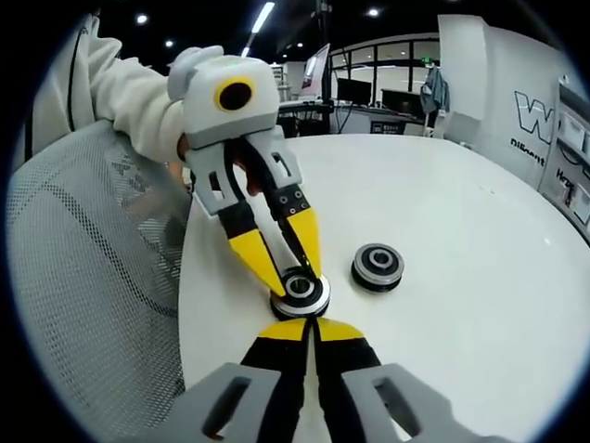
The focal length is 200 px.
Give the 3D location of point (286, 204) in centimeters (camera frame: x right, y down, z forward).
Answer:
(-0.6, -1.1, 13.3)

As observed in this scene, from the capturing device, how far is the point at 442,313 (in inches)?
4.28

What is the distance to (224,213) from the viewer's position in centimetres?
12.2

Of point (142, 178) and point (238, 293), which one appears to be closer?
point (238, 293)

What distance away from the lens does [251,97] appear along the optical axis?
0.113m

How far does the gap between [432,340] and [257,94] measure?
210mm

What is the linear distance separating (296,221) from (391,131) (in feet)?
7.457

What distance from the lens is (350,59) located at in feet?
10.713

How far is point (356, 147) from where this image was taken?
1.554 ft

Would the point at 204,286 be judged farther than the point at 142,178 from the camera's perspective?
No

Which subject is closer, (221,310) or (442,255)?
(221,310)

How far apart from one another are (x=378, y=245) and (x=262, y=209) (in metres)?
0.146

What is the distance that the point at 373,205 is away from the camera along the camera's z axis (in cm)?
23.7

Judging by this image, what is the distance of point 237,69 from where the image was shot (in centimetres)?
9.4

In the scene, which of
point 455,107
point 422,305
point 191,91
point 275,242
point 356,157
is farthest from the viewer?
point 455,107

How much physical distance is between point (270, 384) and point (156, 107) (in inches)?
10.53

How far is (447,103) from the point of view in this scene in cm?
143.5

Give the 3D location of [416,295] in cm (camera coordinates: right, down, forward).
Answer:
(9.7, 5.9, 12.7)

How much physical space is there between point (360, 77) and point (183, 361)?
192.62 inches

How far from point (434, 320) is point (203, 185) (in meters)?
0.195

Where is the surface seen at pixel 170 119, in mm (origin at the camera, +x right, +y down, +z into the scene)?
(-129, -104, 151)

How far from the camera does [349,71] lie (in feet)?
11.260

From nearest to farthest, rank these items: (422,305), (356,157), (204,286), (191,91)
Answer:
1. (191,91)
2. (422,305)
3. (204,286)
4. (356,157)
